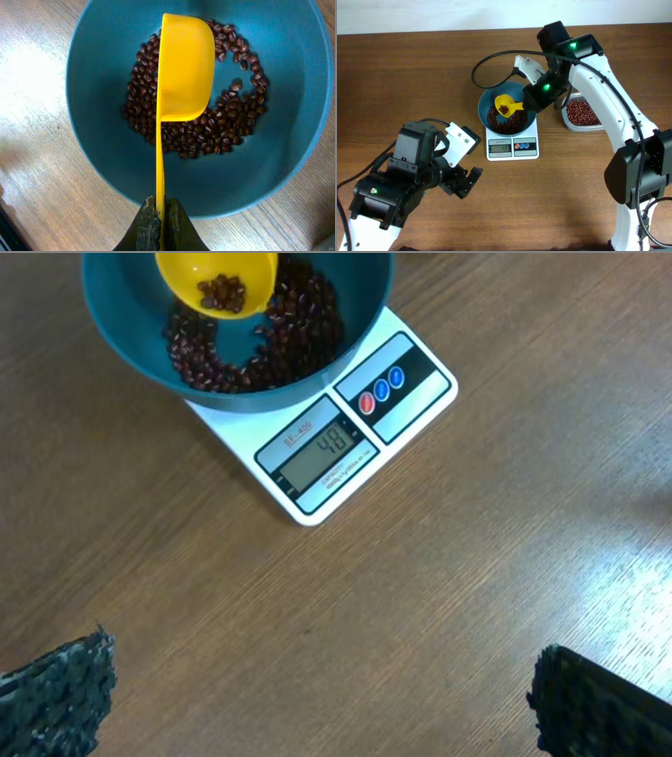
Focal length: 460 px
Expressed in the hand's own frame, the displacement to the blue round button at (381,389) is one inch right, zero inches up and ten inches forward.
